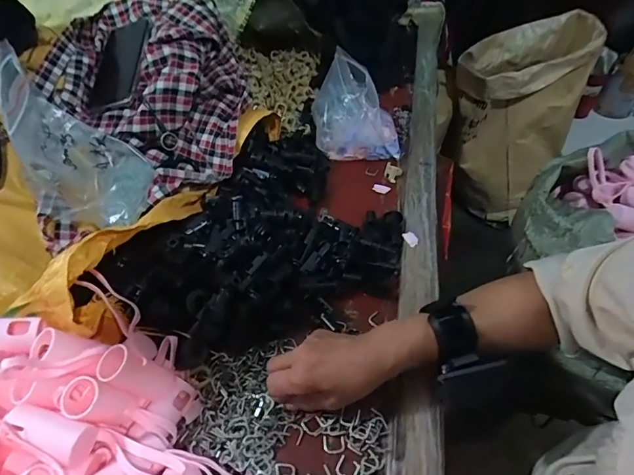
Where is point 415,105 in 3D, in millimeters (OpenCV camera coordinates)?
(176, -236, 754)

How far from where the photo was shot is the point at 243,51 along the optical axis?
79.9 centimetres

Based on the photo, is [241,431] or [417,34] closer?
[241,431]

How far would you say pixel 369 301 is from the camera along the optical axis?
49.3 centimetres

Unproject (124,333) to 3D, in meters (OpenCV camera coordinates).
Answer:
(-0.185, 0.092, 0.405)

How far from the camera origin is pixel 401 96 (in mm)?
790

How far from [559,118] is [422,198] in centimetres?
87.6

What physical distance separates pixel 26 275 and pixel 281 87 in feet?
1.820

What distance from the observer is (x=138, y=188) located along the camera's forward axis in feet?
1.690

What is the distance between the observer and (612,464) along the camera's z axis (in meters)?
0.239

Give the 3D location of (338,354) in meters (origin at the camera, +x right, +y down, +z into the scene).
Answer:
(0.019, 0.103, 0.371)

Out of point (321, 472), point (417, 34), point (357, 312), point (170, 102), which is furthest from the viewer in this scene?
point (417, 34)

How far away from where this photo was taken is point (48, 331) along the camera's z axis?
0.365 m

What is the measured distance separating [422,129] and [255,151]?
0.913 ft

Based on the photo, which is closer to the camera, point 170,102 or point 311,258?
point 311,258

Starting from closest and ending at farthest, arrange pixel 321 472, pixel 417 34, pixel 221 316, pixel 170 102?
pixel 321 472 → pixel 221 316 → pixel 170 102 → pixel 417 34

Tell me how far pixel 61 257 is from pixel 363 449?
12.29 inches

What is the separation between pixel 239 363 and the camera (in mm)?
438

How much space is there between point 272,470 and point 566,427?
353 mm

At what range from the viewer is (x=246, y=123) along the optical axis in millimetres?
612

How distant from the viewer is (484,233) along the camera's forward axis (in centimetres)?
140.8

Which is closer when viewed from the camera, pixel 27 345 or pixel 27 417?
pixel 27 417

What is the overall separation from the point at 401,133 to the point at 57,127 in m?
0.499
